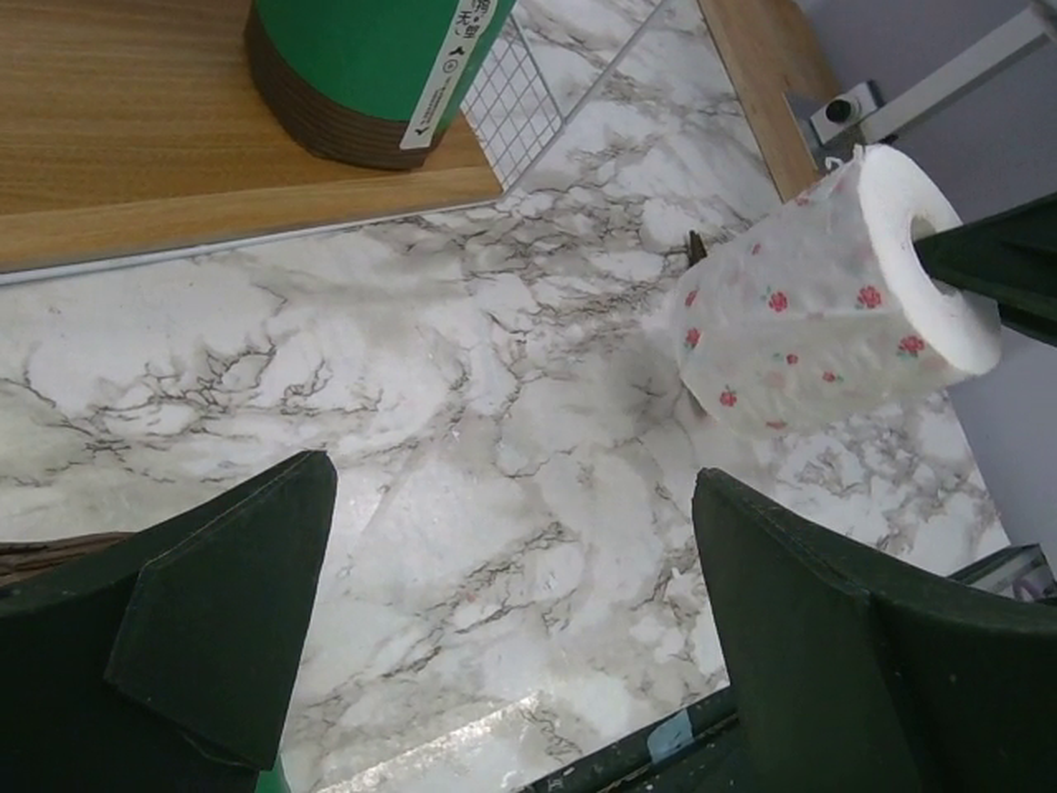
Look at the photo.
Measured across, the white roll at (810, 322) comes to 0.12 metres.
The camera sees the white roll at (810, 322) at a depth of 0.28 metres.
